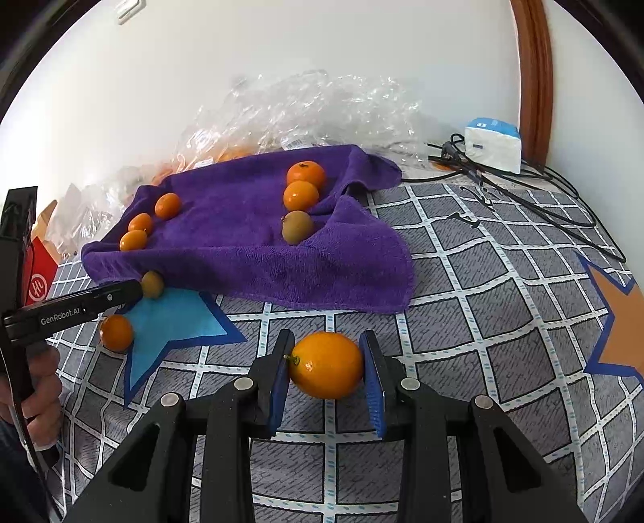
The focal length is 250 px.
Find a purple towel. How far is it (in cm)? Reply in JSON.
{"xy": [202, 253], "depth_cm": 16.3}
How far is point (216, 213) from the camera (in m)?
0.27
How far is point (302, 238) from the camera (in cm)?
18.8
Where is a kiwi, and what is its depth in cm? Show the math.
Position in the image: (298, 225)
Endpoints: (282, 235), (310, 217)
Size in the image = sqrt((310 - 282)^2 + (235 - 217)^2) = 33 px
Real size ≈ 2.5 cm
Distance from the camera = focal length * real size / size in the image = 250 * 2.5 / 33 = 18.9 cm
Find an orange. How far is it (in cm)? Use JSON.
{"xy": [325, 364], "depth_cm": 9.3}
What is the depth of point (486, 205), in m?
0.21
